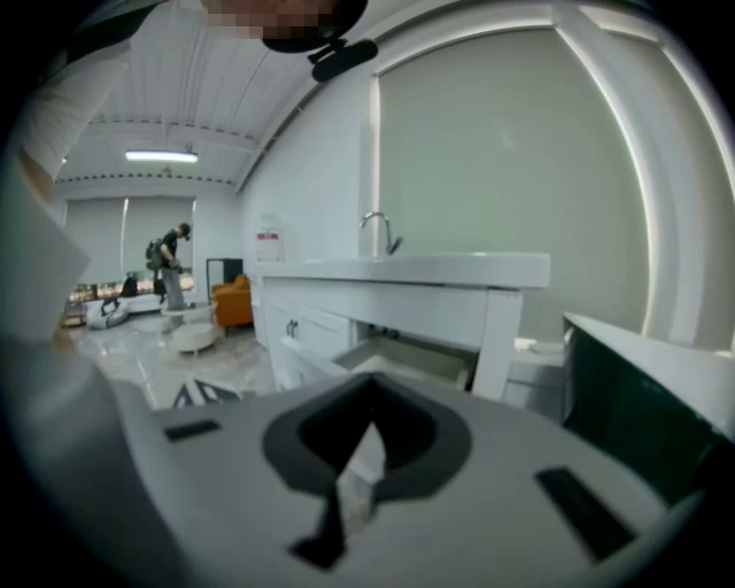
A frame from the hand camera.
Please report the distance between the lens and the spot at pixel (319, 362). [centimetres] around 21.7 cm
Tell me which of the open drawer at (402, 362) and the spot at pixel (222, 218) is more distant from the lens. the spot at pixel (222, 218)
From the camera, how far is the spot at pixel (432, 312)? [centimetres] around 29.0 cm
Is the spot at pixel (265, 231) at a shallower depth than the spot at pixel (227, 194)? yes
